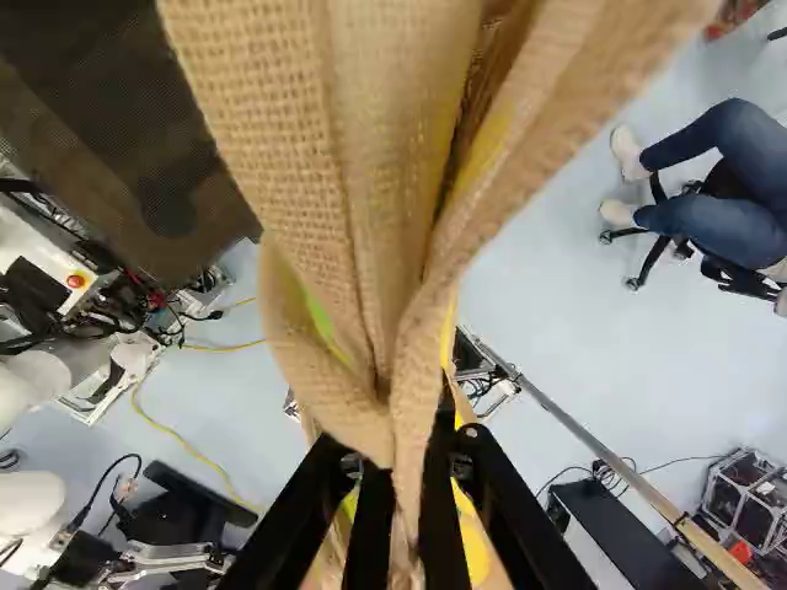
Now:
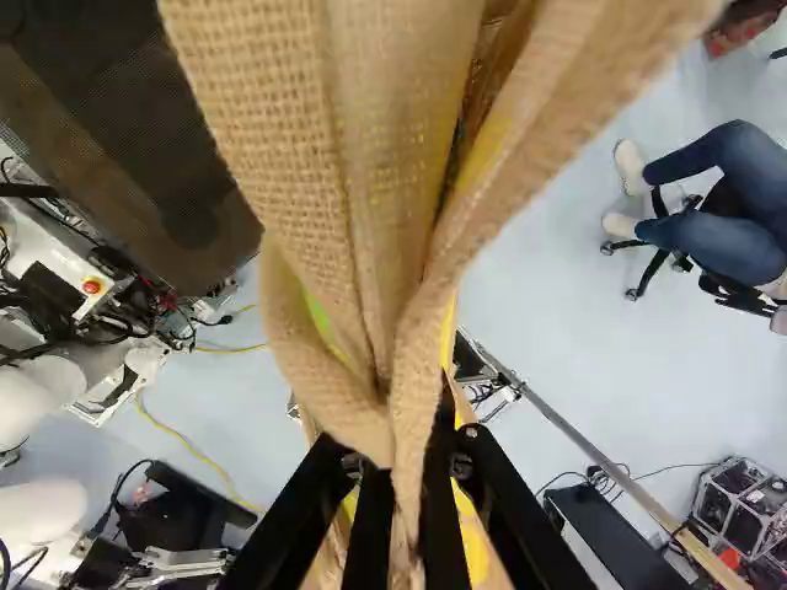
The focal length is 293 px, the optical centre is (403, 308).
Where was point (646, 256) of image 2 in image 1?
[646, 244]
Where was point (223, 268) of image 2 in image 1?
[204, 258]
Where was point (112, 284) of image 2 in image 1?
[96, 278]
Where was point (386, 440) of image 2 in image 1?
moved
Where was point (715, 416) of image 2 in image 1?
[722, 407]
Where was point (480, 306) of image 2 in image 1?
[477, 299]
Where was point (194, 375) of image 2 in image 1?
[190, 374]
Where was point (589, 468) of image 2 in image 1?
[594, 463]
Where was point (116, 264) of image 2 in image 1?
[101, 259]
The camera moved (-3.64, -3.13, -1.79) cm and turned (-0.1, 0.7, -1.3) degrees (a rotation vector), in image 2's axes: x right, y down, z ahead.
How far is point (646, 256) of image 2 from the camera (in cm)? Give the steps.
In image 1: (646, 244)
Lens distortion: small
Corrected for the turn = (646, 244) rotated by (0.1, -0.7, 1.3) degrees = (641, 250)
Parallax in y = 250 - 256 = -6 px, too small to triangulate
Depth by eye ≈ 162.4 cm
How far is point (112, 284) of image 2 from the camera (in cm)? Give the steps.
In image 1: (96, 278)
Lens distortion: too large to triangulate
Depth by eye ≈ 64.6 cm
